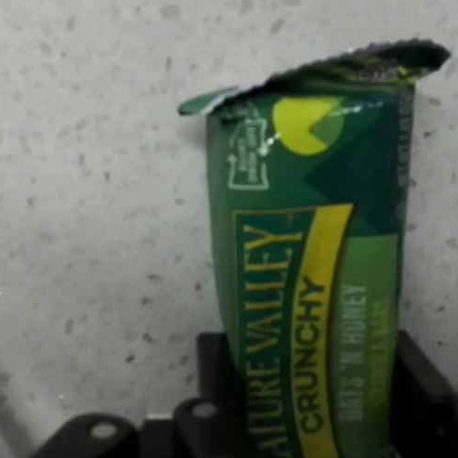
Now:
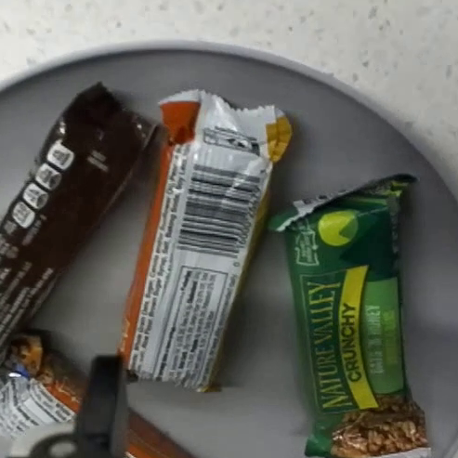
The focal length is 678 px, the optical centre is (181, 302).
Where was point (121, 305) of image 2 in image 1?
out of view
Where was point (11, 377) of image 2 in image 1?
out of view
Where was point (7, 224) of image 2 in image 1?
out of view
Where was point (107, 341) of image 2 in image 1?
out of view
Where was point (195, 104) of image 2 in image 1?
out of view
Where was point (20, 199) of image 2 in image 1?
out of view
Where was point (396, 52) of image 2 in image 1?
out of view
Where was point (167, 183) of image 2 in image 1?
out of view
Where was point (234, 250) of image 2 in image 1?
out of view
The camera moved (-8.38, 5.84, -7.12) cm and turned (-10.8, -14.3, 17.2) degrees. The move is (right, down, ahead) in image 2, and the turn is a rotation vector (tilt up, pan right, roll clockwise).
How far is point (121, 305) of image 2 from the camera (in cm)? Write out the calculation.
In image 1: out of view, so can't triangulate
Depth ≈ 28.8 cm
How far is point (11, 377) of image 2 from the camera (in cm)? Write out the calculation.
In image 1: out of view, so can't triangulate
Depth ≈ 29.1 cm
